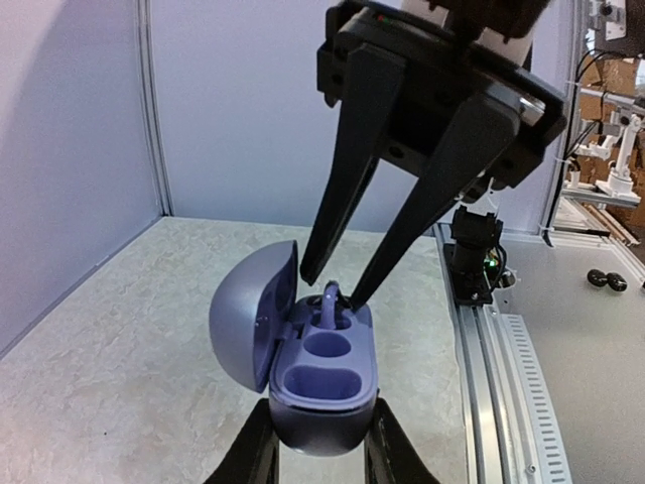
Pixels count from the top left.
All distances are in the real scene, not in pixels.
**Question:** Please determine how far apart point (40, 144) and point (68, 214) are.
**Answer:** 15.8 centimeters.

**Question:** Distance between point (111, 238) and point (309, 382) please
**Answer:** 81.1 centimeters.

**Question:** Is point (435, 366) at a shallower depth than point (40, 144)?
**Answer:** Yes.

